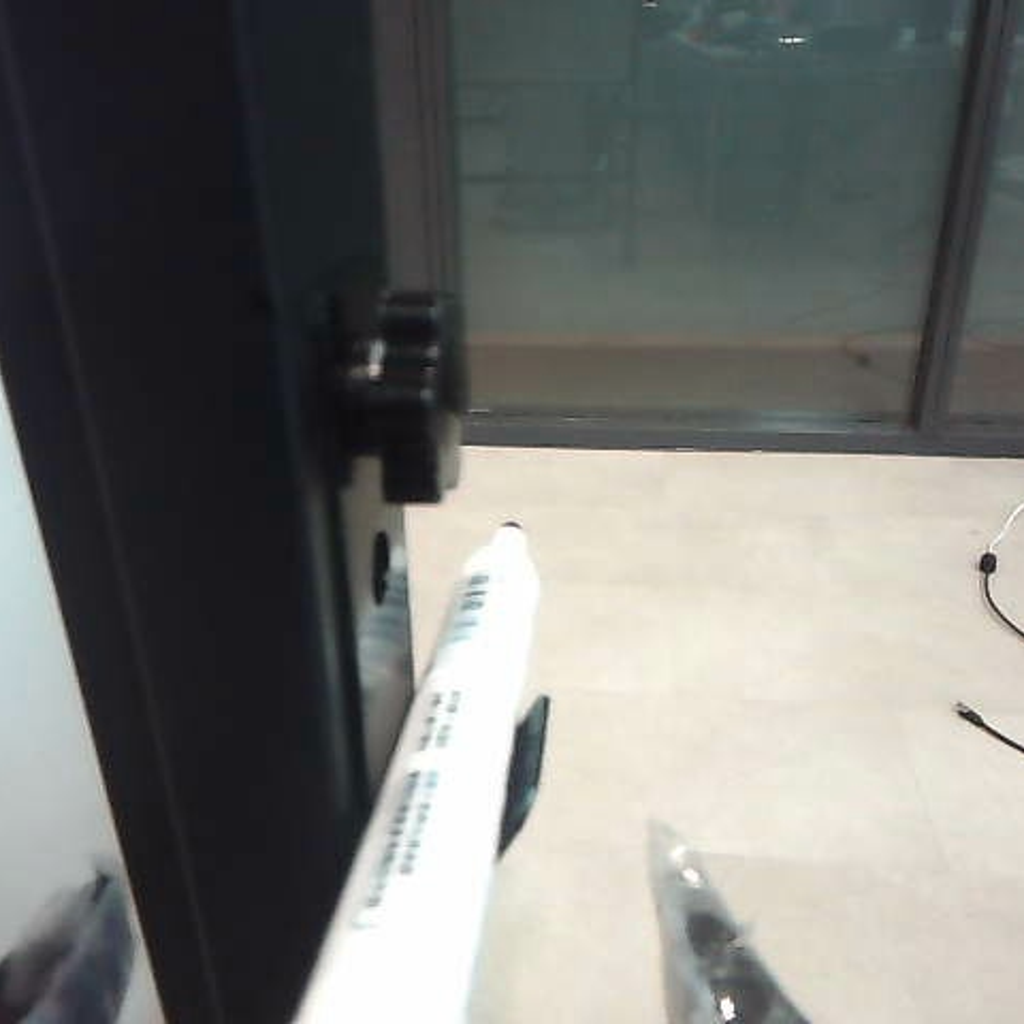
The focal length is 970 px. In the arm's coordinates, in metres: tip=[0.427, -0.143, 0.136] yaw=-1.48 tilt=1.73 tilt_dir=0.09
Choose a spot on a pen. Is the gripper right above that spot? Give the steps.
Pen: at (440, 801)
Going straight down, the gripper lands at: (393, 893)
Offset right in the picture ≈ 0.003 m
Offset up in the picture ≈ 0.014 m
Picture right, in the arm's axes = (cos(yaw), sin(yaw)) = (cos(-1.48), sin(-1.48)) = (0.091, -0.996)
Picture up, in the arm's axes = (-sin(yaw), cos(yaw)) = (0.996, 0.091)
Move = offset right × picture right + offset up × picture up = 0.003 × (0.091, -0.996) + 0.014 × (0.996, 0.091) = (0.014, -0.002) m
New position = tip + move = (0.427, -0.143) + (0.014, -0.002) = (0.441, -0.145) m
Distance to move = √(0.014² + (-0.002)²) = 0.014 m
Lined up (within 0.02 m)? 0.014 < 0.02, so yes
